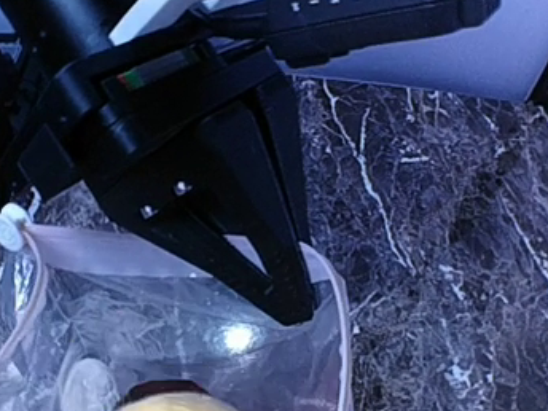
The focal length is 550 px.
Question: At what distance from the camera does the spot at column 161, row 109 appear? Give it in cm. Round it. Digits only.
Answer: 15

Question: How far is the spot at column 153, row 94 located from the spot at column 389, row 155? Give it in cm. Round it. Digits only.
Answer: 52

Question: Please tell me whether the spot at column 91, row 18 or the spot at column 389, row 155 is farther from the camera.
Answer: spot at column 389, row 155

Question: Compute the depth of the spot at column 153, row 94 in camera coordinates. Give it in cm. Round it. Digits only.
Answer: 15

